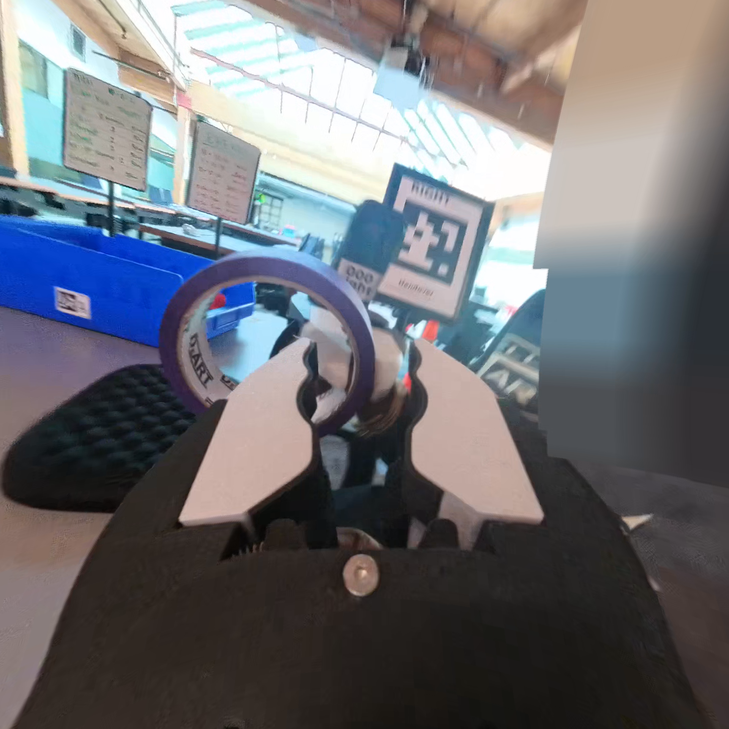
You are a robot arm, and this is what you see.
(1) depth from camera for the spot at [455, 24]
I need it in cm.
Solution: 314.3 cm
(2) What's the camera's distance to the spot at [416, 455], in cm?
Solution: 7.4 cm
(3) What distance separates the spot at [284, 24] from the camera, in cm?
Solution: 316.4 cm
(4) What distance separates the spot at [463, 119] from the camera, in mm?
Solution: 4698 mm
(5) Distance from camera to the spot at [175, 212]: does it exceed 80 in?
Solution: Yes
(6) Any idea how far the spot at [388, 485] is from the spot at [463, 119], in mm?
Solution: 6070 mm
